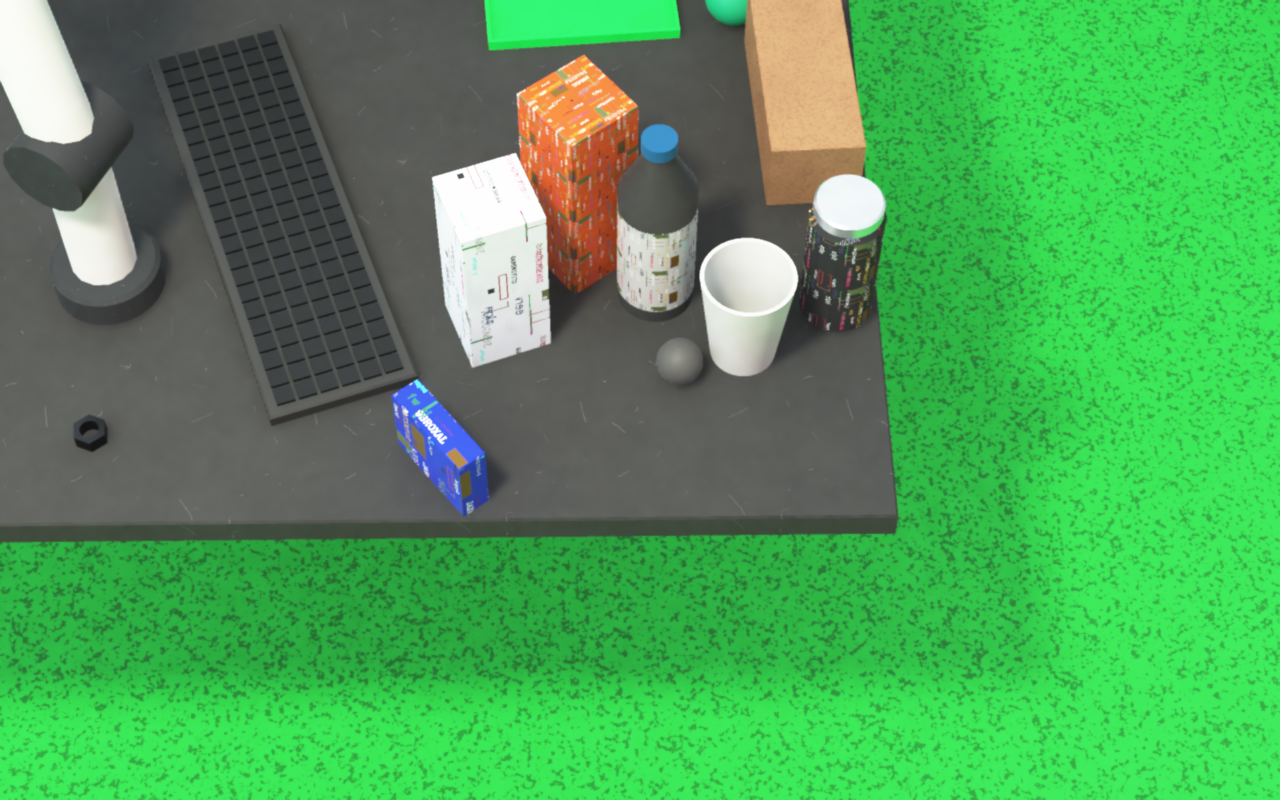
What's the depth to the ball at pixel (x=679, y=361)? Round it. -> 1.9 metres.
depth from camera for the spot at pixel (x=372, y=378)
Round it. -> 1.9 metres.
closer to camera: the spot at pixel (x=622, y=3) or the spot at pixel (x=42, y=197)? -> The spot at pixel (x=42, y=197).
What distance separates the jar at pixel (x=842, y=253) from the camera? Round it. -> 1.8 metres.
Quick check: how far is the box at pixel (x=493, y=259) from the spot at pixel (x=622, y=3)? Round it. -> 0.5 metres.
